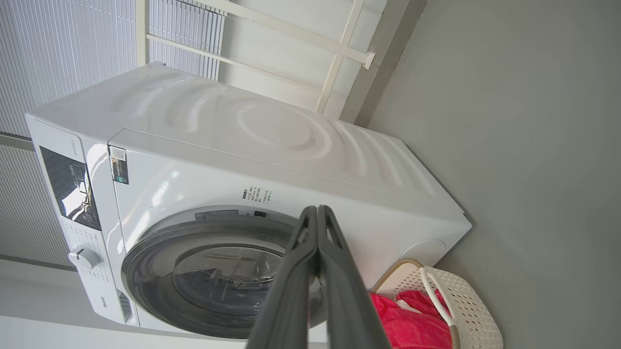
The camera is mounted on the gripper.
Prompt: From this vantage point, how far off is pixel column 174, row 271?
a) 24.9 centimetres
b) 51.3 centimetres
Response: b)

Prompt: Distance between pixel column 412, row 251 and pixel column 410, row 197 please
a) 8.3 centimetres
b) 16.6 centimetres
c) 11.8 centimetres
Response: c)

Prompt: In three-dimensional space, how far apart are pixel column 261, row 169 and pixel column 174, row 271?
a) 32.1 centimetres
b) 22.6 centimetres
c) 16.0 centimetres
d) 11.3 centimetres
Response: a)

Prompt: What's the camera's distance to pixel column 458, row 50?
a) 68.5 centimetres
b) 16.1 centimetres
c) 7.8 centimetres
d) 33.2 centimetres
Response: a)

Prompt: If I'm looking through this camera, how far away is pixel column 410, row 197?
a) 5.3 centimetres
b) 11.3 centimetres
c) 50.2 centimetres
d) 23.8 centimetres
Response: c)

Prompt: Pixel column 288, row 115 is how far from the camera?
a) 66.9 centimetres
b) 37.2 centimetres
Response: a)

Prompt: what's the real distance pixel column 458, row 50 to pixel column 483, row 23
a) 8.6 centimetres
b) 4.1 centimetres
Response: a)

